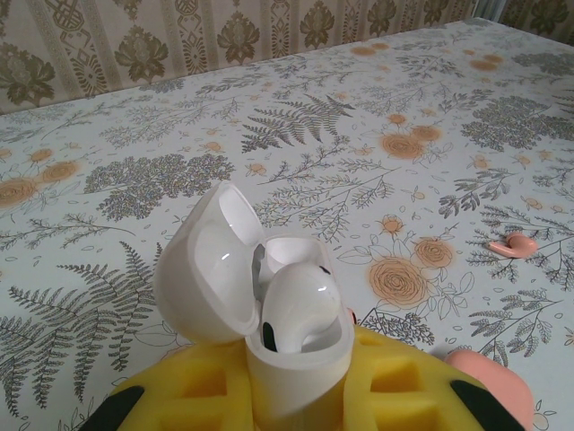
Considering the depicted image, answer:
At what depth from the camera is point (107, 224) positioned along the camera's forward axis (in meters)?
0.276

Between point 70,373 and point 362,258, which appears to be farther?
point 362,258

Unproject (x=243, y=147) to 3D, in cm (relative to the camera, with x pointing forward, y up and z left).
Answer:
(35.5, 6.9, 4.7)

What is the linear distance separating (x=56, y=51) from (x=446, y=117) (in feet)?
1.549

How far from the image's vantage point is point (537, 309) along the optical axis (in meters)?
0.229

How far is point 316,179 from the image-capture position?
321mm

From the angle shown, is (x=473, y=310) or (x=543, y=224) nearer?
(x=473, y=310)

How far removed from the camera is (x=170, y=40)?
1.556 feet

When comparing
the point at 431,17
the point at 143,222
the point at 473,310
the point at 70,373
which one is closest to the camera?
the point at 70,373

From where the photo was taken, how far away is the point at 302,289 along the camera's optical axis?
6.5 centimetres

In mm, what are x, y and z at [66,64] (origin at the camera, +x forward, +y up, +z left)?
(430, 189, 278)

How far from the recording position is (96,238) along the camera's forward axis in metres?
0.265

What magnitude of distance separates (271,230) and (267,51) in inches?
15.49

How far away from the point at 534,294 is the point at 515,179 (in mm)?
135

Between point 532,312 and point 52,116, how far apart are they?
0.492 m

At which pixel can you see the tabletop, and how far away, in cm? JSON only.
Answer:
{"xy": [430, 108], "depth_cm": 42.4}

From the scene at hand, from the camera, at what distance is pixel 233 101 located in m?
0.425

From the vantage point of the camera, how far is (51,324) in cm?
21.4
